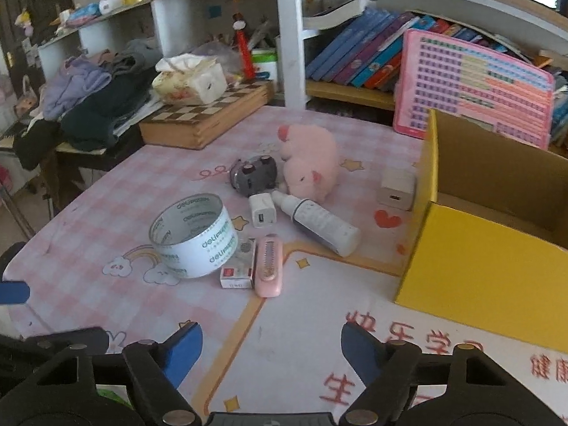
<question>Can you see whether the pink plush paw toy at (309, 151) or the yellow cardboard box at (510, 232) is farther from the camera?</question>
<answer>the pink plush paw toy</answer>
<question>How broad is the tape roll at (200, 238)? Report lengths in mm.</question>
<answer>76 mm</answer>
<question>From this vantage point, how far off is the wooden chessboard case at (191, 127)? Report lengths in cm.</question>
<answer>48.4 cm</answer>
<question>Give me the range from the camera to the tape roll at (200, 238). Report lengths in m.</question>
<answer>0.274 m</answer>
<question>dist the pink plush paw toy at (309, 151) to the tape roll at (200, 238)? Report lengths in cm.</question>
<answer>17.5 cm</answer>
